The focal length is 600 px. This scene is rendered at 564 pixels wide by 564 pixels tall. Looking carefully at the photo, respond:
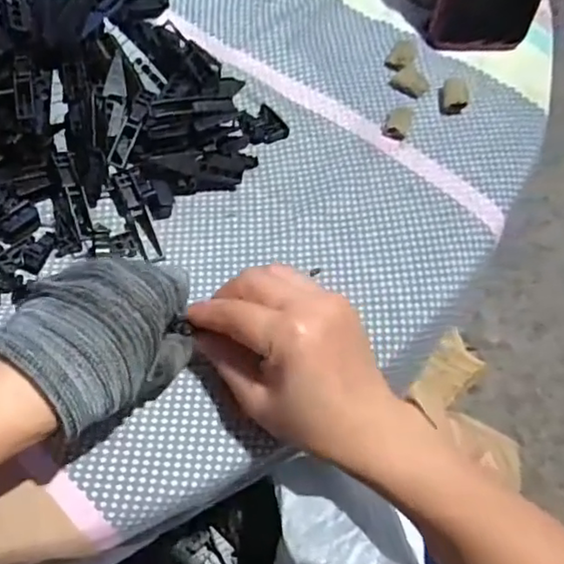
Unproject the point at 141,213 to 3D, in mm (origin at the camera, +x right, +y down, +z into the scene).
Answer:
(-92, -43, 379)

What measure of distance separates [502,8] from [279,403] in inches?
15.41

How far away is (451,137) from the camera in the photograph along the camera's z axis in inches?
18.85

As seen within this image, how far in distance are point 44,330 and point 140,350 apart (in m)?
0.043

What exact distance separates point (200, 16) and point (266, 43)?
0.058 meters

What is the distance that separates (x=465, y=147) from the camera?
0.477 metres

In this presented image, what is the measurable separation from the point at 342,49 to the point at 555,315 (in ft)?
3.575

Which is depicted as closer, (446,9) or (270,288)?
(270,288)

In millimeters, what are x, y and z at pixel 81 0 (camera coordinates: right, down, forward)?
(-152, -208, 442)

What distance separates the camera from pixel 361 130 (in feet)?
1.527

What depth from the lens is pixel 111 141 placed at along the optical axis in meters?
0.385

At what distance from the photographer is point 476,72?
1.708ft

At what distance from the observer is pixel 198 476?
12.32 inches

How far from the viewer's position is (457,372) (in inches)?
42.81

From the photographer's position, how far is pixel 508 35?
1.781 feet

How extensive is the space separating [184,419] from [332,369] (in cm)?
9.1

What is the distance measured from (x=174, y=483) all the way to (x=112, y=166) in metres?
0.206

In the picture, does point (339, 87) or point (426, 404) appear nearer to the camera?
point (339, 87)

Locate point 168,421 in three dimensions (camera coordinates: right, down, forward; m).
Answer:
(-0.064, 0.077, 0.321)

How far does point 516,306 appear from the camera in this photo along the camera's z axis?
143.2 cm

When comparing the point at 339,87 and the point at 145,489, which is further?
the point at 339,87

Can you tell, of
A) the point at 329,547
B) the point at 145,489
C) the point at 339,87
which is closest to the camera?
the point at 145,489

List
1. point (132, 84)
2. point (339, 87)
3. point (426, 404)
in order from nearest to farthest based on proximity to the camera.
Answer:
point (132, 84) < point (339, 87) < point (426, 404)
